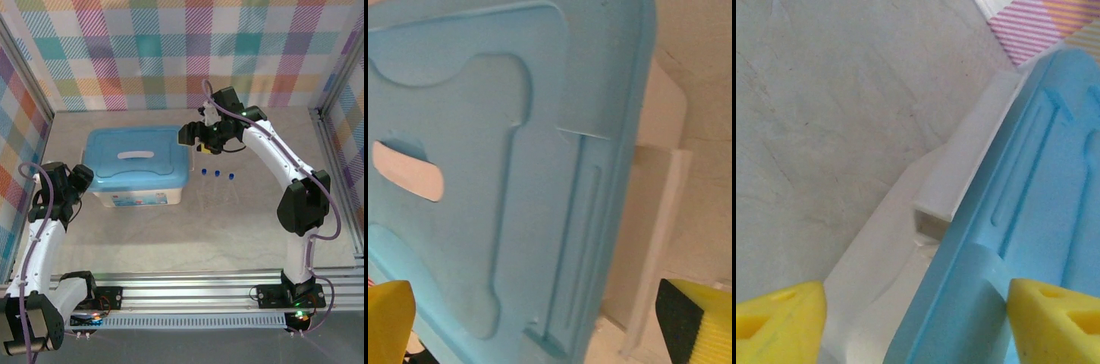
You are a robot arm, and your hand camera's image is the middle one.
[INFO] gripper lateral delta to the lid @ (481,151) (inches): left by 1
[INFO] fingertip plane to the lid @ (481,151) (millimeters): 83
